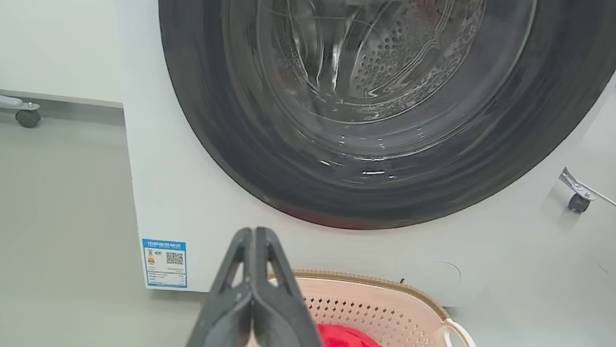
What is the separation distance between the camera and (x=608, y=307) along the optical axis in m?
0.890

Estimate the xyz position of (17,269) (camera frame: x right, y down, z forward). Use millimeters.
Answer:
(-545, 174, 601)

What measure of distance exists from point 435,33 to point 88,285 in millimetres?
675

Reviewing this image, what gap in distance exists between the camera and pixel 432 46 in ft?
1.647

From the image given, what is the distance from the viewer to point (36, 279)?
593 millimetres

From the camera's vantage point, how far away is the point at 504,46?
0.489 m

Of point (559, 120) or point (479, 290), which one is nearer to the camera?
point (559, 120)

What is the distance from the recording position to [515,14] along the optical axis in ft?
1.544

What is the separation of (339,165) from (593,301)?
2.588 ft

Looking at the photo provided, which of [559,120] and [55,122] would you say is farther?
[55,122]

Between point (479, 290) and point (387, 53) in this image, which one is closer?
point (387, 53)

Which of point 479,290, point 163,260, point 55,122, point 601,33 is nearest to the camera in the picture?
point 601,33

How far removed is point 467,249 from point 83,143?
1027 millimetres

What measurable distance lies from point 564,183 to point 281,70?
4.098 ft

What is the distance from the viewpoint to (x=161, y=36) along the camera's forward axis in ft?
1.328

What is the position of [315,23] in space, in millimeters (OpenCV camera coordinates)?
(8, -171, 461)

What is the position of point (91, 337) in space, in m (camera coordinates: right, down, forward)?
(-0.350, 0.264, 0.526)

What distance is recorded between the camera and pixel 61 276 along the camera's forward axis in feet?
2.012

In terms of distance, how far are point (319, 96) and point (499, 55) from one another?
215 mm

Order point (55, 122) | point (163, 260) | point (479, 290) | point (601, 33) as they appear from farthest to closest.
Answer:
point (55, 122) > point (479, 290) > point (163, 260) > point (601, 33)

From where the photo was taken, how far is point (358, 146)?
0.517 metres

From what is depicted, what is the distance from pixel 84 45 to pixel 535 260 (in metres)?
1.324

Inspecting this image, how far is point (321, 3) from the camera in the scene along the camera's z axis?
45.0 cm
